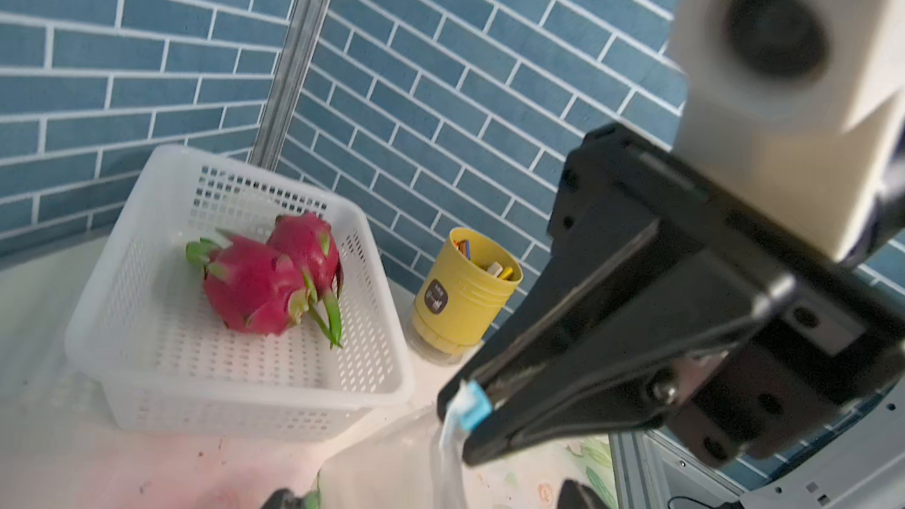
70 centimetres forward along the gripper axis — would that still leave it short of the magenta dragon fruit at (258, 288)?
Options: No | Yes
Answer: No
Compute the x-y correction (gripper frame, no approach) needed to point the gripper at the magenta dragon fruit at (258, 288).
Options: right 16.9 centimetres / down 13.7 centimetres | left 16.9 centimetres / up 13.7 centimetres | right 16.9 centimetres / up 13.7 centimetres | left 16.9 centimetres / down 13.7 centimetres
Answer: left 16.9 centimetres / down 13.7 centimetres
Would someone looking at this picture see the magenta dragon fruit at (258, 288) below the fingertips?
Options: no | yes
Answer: no
